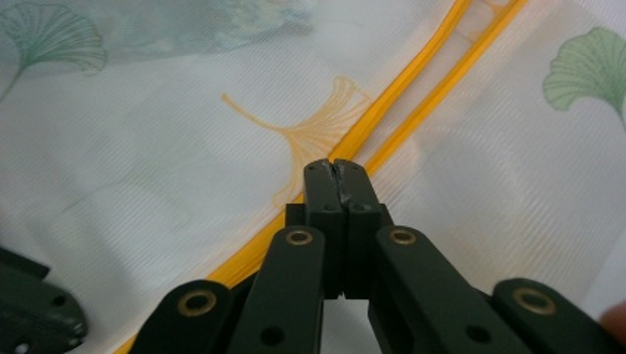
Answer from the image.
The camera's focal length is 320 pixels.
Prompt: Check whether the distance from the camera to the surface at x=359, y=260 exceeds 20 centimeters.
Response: no

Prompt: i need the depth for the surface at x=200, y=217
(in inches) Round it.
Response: 4

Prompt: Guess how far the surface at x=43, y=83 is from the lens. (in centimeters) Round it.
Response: 13

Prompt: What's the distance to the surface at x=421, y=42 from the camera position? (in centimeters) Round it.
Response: 14

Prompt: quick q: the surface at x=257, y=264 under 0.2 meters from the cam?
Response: yes

